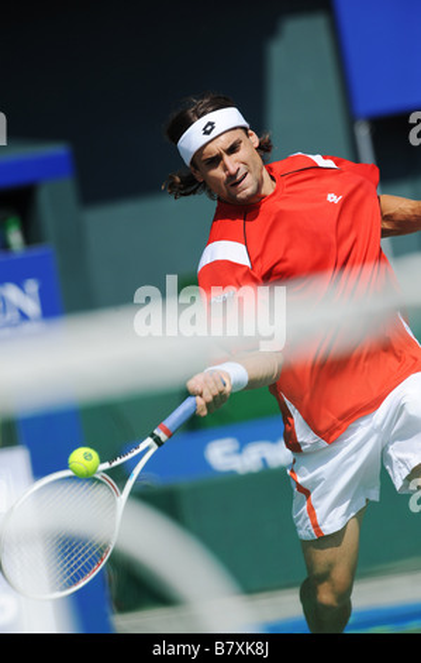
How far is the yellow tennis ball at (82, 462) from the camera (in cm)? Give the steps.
Opposite edges: (67, 462), (100, 462)
Real size ≈ 8.6 cm
Apparent size = 100 - 67 = 33 px
Focal length ≈ 2340 px
Distance from the camera = focal length × real size / apparent size = 2340 × 8.6 / 33 = 609.8 cm
